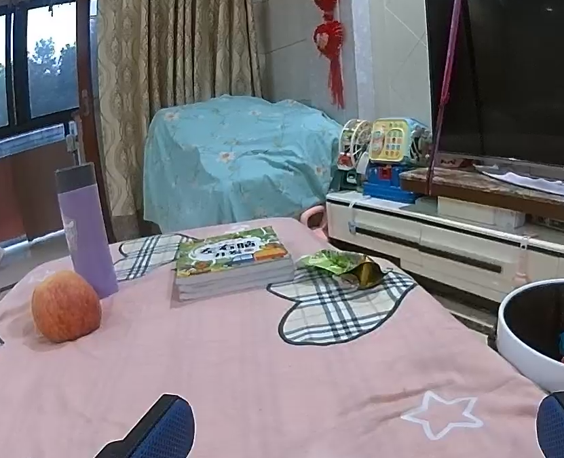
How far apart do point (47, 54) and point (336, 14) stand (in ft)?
9.188

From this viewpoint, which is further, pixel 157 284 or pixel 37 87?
pixel 37 87

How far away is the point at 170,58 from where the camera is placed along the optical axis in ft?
7.881

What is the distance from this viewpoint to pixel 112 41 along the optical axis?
7.196ft

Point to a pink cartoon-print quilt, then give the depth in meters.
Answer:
(314, 442), 0.269 meters

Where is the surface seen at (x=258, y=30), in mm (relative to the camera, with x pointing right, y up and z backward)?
(-211, 1388, -2722)

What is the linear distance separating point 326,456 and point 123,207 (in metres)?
2.434

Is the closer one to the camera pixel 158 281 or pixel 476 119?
pixel 158 281

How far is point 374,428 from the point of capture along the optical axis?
0.893 ft

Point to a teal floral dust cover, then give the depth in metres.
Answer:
(233, 157), 1.939 metres

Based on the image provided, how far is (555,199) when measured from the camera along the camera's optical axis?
3.329ft

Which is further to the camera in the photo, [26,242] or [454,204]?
[26,242]

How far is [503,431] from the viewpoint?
0.236 meters

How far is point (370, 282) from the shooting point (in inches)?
19.19

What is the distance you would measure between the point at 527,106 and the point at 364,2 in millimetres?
1098

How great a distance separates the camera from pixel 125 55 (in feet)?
7.438

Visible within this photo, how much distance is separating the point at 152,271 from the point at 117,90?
2.019 metres

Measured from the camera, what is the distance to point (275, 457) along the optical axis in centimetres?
25.8

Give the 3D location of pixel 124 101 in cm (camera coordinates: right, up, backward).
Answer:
(-96.5, 77.1, -232.7)
